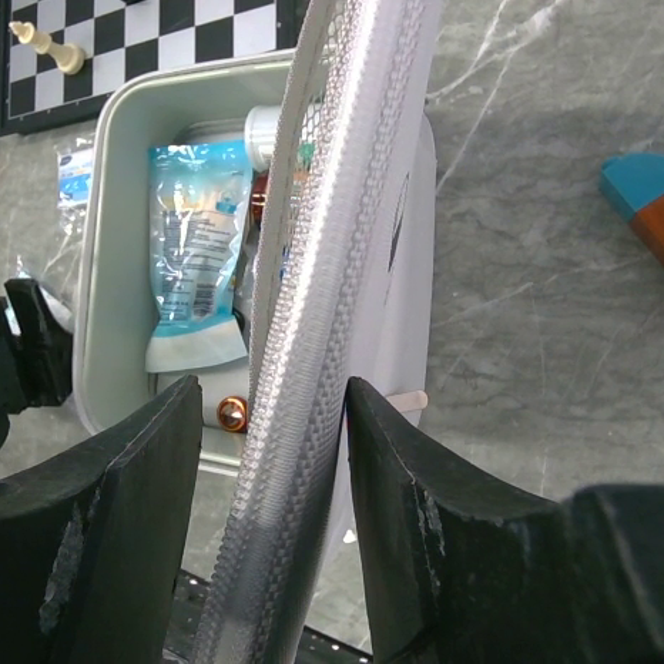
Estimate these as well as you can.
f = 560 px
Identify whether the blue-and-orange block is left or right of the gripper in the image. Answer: Right!
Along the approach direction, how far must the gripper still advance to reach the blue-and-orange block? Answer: Close to 16.1 centimetres.
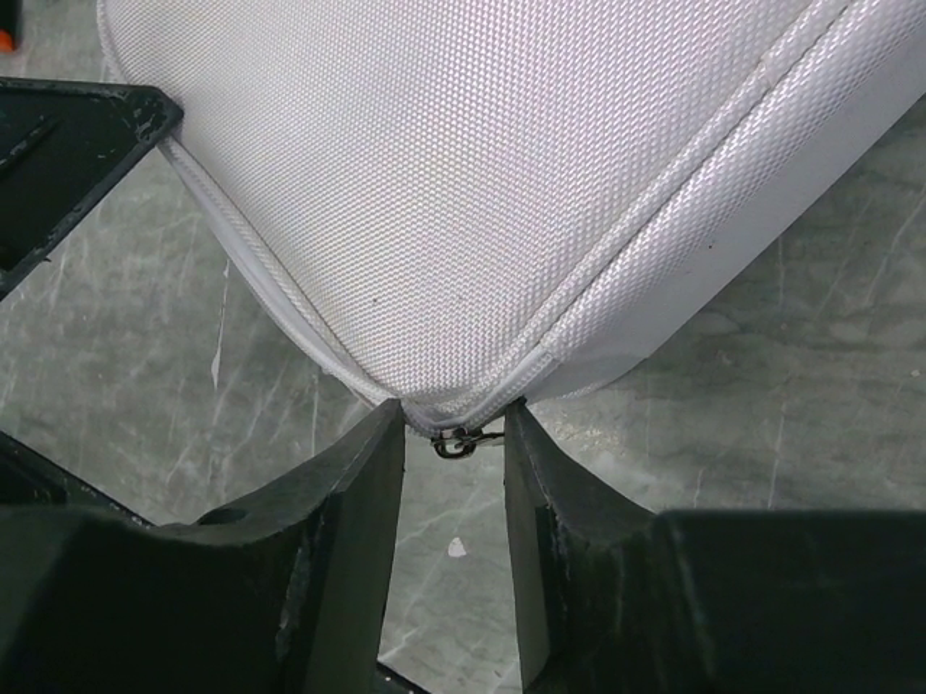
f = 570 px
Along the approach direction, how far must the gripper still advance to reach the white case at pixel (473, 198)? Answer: Close to 3.1 centimetres.
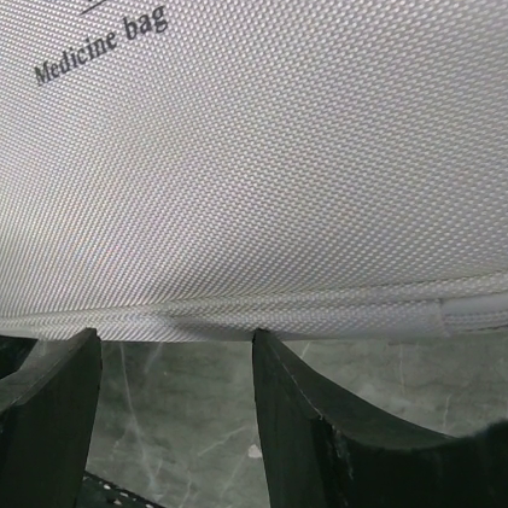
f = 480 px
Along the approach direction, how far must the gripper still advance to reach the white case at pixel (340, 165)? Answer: Close to 1.6 centimetres.
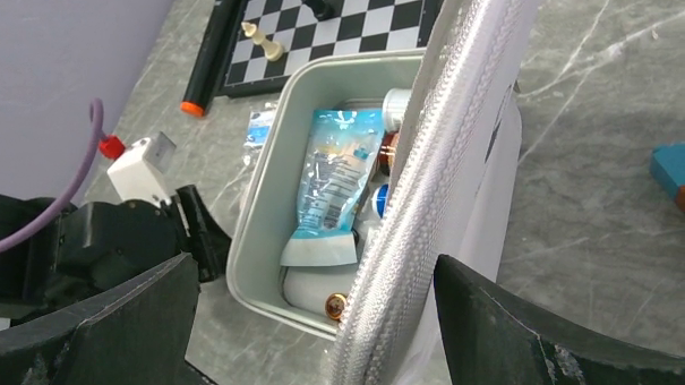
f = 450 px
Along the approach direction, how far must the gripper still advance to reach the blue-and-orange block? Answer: Close to 14.7 centimetres.
